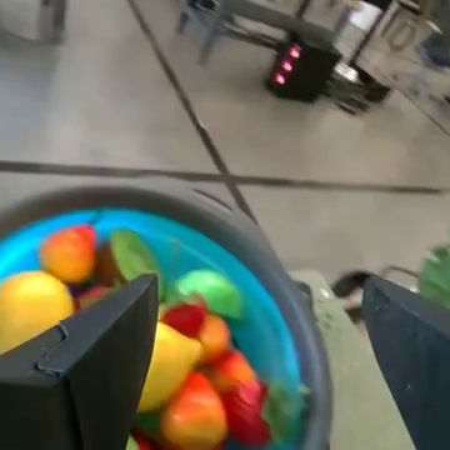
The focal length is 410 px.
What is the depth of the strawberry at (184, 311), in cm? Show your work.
Real span ≈ 1.9 cm
Endpoints: (173, 305), (202, 322)
Span in the image = √((202 - 173)² + (322 - 305)²) = 34 px
Depth = focal length × real span / span in the image = 410 × 1.9 / 34 = 22.9 cm
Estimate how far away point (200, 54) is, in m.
3.672
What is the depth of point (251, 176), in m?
2.559
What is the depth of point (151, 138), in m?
2.399
